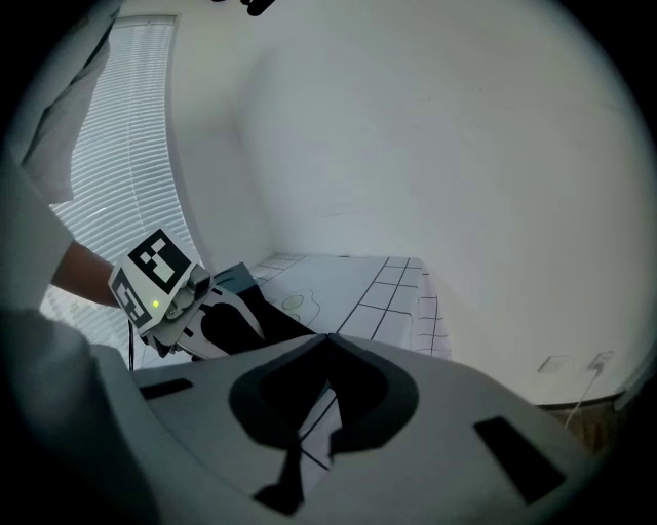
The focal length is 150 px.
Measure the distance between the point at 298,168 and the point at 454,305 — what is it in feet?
1.87

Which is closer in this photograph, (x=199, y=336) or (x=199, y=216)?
(x=199, y=336)

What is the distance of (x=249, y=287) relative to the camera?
26.6 centimetres

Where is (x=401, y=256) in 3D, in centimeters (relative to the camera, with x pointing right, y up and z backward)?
(17.8, 0.9, -35.9)

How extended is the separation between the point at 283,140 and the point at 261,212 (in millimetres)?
320

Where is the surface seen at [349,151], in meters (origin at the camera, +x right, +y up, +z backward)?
(0.047, 0.254, -0.316)

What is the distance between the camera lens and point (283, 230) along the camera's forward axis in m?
0.58

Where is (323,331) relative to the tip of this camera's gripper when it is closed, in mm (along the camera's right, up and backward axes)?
(-1, -54, -113)

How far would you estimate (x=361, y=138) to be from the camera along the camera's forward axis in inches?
11.29

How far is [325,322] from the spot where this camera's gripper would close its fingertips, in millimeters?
139

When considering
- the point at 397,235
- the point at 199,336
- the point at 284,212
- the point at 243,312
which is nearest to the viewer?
the point at 199,336

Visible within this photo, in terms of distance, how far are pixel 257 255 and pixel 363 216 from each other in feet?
1.59

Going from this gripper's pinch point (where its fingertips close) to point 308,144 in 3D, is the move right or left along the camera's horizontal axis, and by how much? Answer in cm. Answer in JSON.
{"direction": "left", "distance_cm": 4.9}

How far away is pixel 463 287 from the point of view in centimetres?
29.1

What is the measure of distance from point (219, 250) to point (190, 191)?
250 millimetres

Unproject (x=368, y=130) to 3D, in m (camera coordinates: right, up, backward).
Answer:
(0.083, 0.279, -0.271)

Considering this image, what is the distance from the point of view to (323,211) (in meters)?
0.44

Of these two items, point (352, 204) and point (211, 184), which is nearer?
point (352, 204)

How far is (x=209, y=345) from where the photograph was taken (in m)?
0.13

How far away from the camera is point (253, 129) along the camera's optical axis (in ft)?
1.46

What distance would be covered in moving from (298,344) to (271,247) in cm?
64.8

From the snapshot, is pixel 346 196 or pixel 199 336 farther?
pixel 346 196

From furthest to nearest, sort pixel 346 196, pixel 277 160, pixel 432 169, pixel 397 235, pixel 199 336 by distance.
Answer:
pixel 277 160 → pixel 346 196 → pixel 397 235 → pixel 432 169 → pixel 199 336

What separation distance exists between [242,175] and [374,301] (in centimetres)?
68.1

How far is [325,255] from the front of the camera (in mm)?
501

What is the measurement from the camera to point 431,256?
314 mm

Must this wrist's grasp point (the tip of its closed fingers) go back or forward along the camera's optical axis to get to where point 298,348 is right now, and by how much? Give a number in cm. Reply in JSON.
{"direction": "back", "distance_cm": 2.3}
